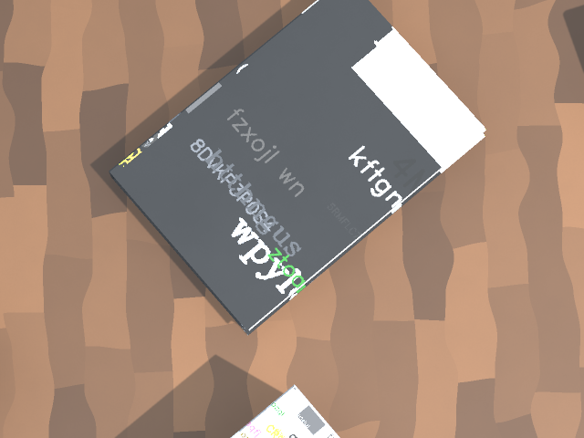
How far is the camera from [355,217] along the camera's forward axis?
4.385 ft

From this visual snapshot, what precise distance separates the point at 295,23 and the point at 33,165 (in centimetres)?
16.6

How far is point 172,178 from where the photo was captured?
52.96 inches

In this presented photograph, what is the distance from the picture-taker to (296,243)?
1334mm

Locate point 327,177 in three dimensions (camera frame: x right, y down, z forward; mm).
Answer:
(19, -23, 1342)

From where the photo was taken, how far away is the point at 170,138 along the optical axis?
135.1 cm

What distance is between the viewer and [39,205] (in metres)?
1.36

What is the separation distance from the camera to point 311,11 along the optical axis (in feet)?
4.48

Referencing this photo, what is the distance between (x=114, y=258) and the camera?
4.429 feet

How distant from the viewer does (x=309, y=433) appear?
126.9cm

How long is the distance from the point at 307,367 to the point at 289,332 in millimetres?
21

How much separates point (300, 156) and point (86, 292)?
0.14m

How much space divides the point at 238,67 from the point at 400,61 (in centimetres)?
9.0

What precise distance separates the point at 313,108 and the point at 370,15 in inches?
2.47

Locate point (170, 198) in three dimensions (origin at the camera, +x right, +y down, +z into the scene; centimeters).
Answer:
(-6.7, -1.1, 134.3)

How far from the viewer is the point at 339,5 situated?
136.6cm

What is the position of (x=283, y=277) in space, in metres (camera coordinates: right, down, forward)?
(-0.005, 0.032, 1.330)

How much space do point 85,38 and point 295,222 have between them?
0.16 metres
